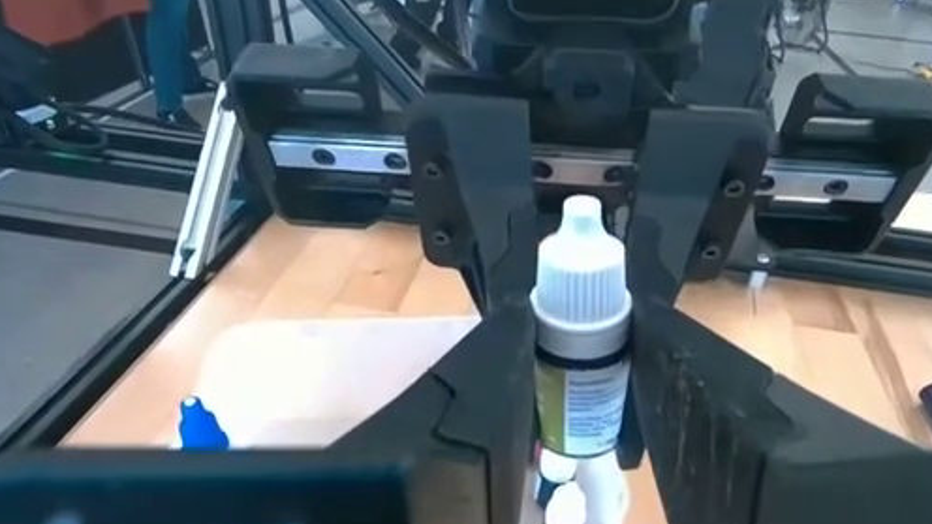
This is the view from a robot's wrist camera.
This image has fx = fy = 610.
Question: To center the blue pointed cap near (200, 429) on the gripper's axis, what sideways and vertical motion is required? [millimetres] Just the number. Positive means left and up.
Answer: 122, -80

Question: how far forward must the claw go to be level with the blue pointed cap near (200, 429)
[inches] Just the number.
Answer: 2.8

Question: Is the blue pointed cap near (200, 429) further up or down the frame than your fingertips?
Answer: down

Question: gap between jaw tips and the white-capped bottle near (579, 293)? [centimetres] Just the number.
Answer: 1.4

